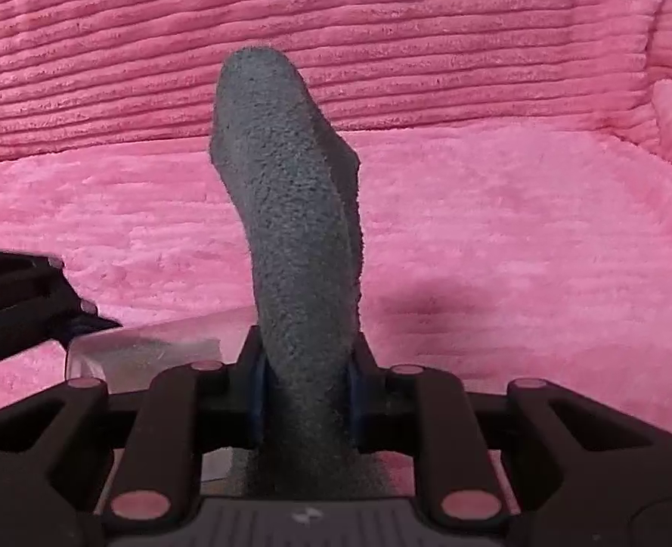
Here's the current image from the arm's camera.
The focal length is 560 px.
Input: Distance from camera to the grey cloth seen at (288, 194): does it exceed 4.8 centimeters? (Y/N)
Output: Y
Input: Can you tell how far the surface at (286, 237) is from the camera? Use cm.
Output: 11.6 centimeters
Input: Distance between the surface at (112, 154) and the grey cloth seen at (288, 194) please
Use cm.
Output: 46.7 centimeters
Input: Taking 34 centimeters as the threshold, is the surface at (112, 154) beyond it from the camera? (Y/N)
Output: Y
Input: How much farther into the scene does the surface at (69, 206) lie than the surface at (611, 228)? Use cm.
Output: 8.1 centimeters
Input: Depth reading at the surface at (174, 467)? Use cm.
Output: 6.8 centimeters
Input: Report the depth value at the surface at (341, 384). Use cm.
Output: 11.1 centimeters
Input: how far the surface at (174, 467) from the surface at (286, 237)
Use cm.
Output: 5.9 centimeters
